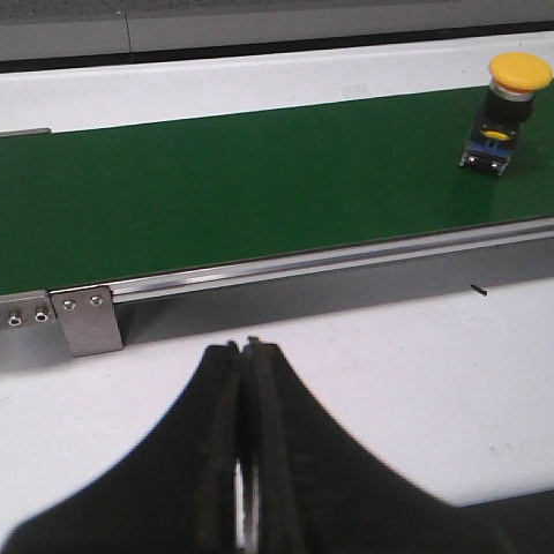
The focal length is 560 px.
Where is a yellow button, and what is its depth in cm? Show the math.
Position in the image: (515, 69)
Opposite edges: (491, 72), (552, 72)
Size in pixels = 552 - 491 = 61 px
Real size ~ 3.6 cm
Depth = focal length * real size / size in pixels = 560 * 3.6 / 61 = 33.0 cm
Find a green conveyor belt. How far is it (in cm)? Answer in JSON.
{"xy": [36, 212], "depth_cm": 37.1}
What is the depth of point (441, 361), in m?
0.38
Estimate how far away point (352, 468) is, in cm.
7.4
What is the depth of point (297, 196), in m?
0.39
